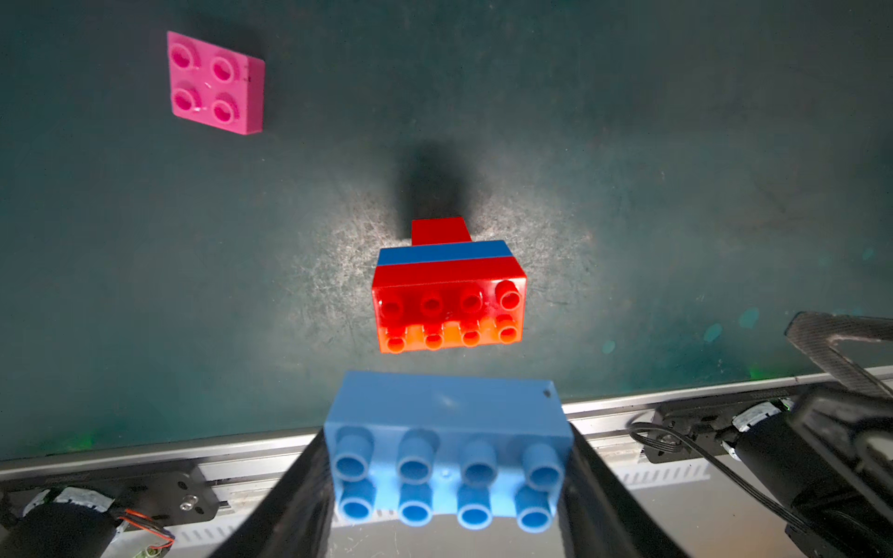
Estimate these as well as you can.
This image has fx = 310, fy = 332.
which way must the pink brick at 215,76 travel sideways to end up centred in the photo? Return JSON. -> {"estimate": "right"}
The pink brick at 215,76 stays where it is. Does the blue brick at 438,444 need to be moved left or right to reach it? Return JSON. -> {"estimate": "left"}
The blue brick at 438,444 doesn't move. Which direction in the frame, up or down, does the pink brick at 215,76 have to travel to reach it? Return JSON. -> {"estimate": "down"}
